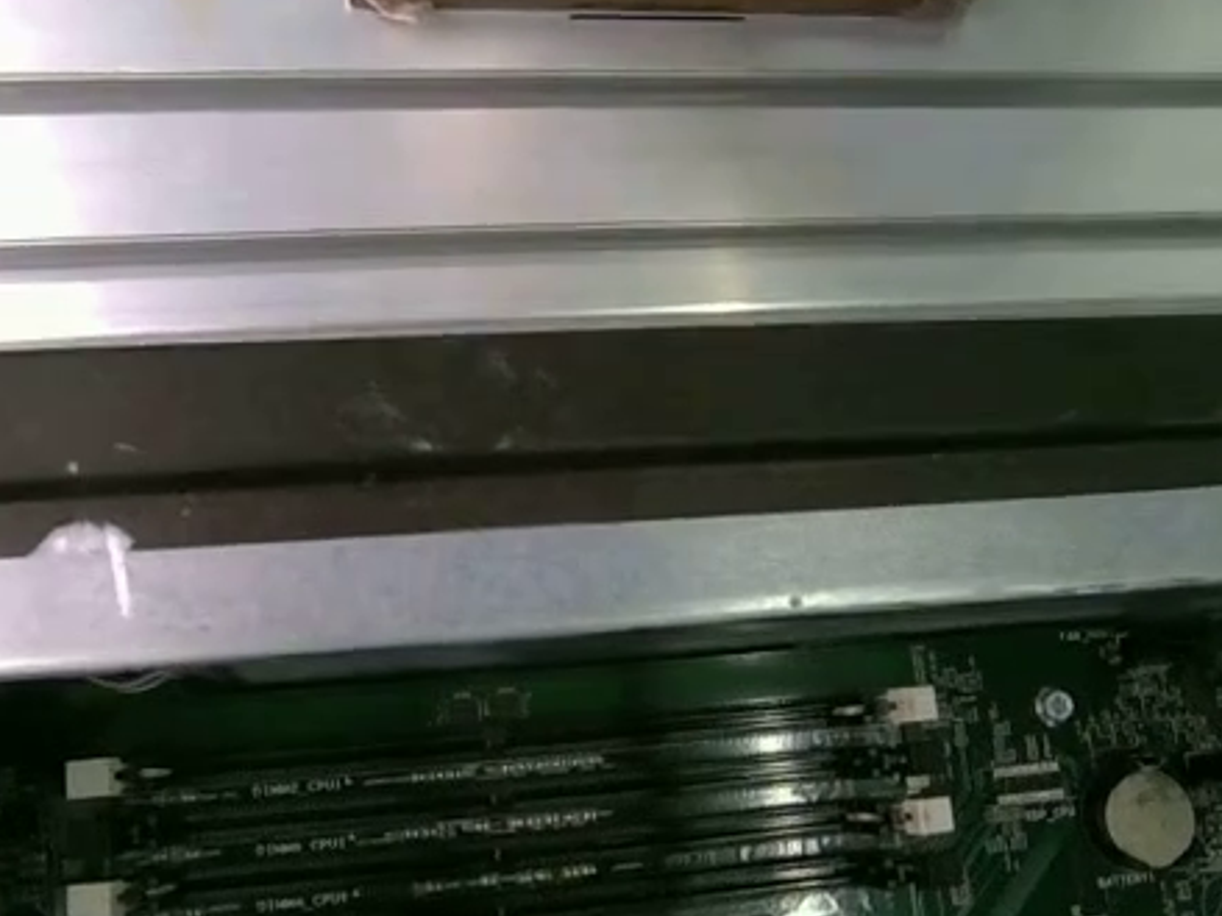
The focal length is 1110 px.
Prompt: So to get the coin cell battery to the computer case at x=533, y=432, are we moving it closer to the camera or farther from the camera?
1. farther 2. closer
Response: 2

Prompt: Seen in the photo, is the computer case at x=533, y=432 positioned left or right of the coin cell battery?
1. right 2. left
Response: 2

Prompt: Is the coin cell battery too wide for fingers limited to a 9 millimetres opening?
1. No 2. Yes
Response: 2

